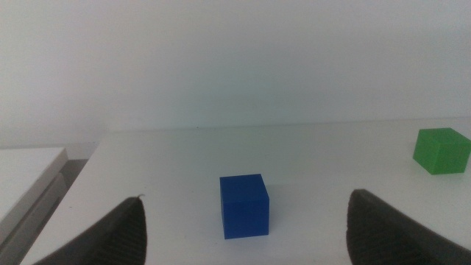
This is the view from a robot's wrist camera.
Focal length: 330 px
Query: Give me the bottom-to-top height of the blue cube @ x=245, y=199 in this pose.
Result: Approx. 2.1 inches.
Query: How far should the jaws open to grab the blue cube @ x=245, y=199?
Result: Approx. 2.0 inches.
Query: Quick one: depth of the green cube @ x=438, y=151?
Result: Approx. 18.1 inches.
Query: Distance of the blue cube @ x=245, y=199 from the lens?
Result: Approx. 13.9 inches.
